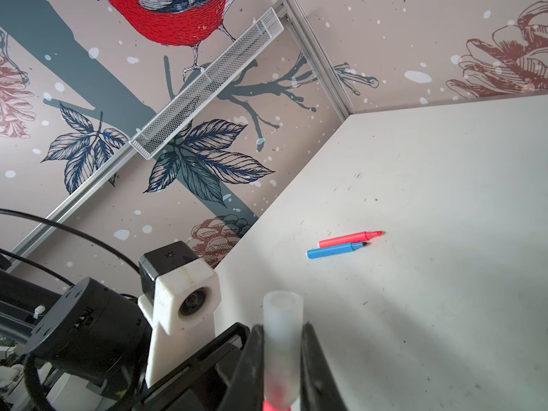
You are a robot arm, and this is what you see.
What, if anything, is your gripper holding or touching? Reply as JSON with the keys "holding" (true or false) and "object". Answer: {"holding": true, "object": "translucent whitish cylinder with a rounded top"}
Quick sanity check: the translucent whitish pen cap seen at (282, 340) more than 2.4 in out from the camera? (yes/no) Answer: Yes.
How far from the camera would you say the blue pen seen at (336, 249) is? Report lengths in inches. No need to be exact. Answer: 17 in.
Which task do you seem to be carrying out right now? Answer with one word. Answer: Grasping
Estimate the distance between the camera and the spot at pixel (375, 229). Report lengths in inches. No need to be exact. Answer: 16 in.
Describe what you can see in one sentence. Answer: A gripper holds a translucent whitish cylinder over a white table where a red pen and a blue pen lie side by side, with plant-patterned wallpaper behind.
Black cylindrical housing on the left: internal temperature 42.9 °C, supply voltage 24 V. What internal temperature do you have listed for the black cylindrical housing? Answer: The black cylindrical housing's internal temperature is listed as 42.9 °C.
